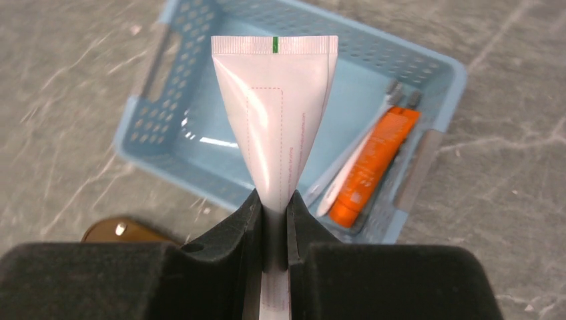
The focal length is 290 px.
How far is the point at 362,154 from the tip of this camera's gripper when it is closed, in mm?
203

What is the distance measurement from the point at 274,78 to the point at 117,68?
36.7 cm

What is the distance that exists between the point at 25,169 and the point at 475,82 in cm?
60.2

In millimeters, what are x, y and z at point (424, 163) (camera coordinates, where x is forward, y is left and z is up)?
(262, -123, -5)

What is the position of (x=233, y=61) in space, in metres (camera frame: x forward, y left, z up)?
(0.112, 0.021, 0.038)

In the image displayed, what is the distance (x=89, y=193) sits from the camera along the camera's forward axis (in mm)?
392

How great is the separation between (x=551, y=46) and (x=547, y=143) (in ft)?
0.36

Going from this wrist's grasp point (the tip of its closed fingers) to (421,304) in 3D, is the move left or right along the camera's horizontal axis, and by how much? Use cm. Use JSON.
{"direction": "right", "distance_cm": 1.9}

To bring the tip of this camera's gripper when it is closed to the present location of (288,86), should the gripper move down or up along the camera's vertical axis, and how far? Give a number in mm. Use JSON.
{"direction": "up", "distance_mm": 46}

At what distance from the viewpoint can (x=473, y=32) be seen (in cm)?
33.5

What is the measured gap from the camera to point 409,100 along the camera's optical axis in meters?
0.33

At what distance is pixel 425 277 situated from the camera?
0.102 feet

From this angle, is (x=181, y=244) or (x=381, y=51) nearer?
(x=381, y=51)

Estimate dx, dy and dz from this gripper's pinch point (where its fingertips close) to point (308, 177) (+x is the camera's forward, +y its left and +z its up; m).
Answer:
(0.205, -0.030, -0.005)

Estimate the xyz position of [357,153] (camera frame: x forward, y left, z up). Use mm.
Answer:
(337, -80, 7)

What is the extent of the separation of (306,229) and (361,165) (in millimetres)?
246

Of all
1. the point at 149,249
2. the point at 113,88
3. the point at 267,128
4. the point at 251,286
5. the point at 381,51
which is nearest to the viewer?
the point at 149,249

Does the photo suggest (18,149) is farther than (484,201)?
Yes

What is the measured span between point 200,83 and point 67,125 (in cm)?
20.0

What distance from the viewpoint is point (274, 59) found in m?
0.11

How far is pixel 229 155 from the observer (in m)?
0.37

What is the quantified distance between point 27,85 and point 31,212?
17.9 centimetres

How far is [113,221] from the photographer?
0.36 metres

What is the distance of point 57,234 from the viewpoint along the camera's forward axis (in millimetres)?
398

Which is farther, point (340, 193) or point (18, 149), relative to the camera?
point (18, 149)

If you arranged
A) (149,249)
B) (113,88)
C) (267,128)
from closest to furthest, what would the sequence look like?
(149,249), (267,128), (113,88)

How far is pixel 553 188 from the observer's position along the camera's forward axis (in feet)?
1.07
